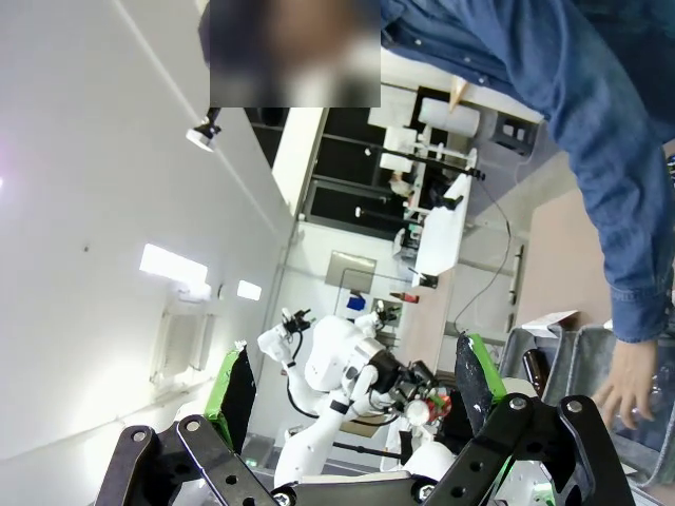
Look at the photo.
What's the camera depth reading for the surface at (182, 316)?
9.2 feet from the camera.
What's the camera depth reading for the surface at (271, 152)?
19.2 feet from the camera.
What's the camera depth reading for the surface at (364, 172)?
20.1 feet from the camera.
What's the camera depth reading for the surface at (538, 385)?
2.6 feet from the camera.
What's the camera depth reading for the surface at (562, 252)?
2.9 feet from the camera.
